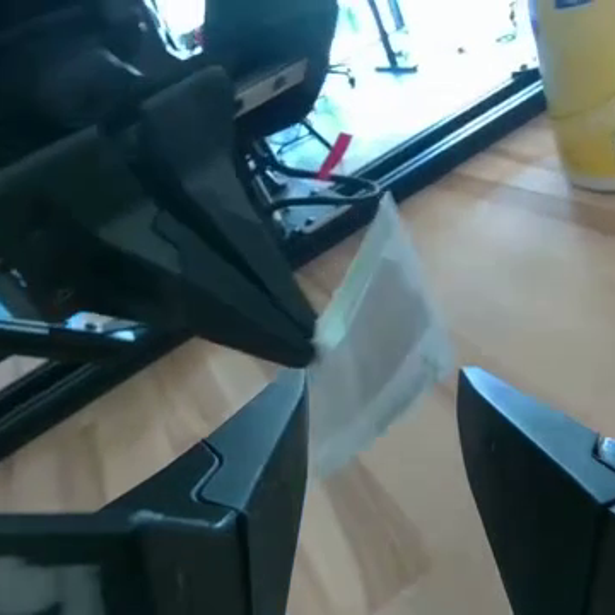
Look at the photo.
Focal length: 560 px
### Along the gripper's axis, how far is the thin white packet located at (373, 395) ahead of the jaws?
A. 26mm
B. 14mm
B.

